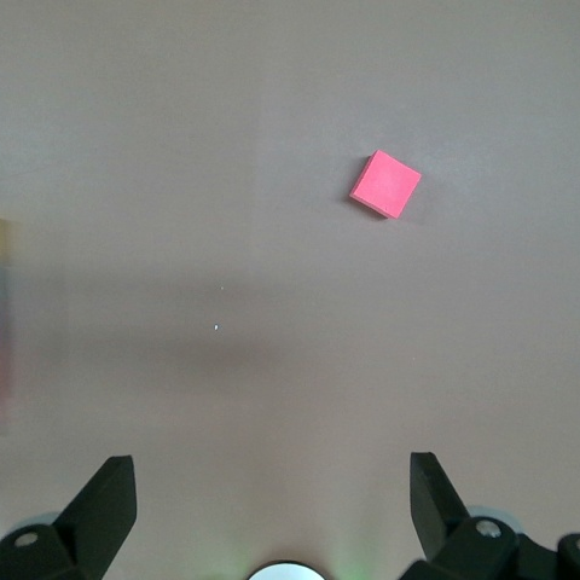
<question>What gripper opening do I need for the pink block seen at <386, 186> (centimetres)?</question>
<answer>Around 6.2 cm across.</answer>
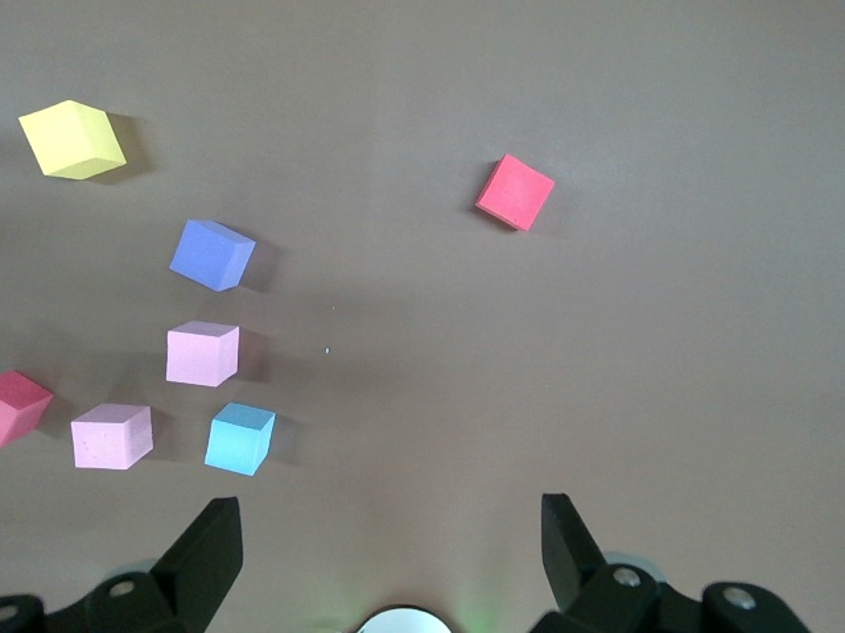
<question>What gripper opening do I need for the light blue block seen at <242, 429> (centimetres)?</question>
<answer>Around 6.9 cm across.</answer>
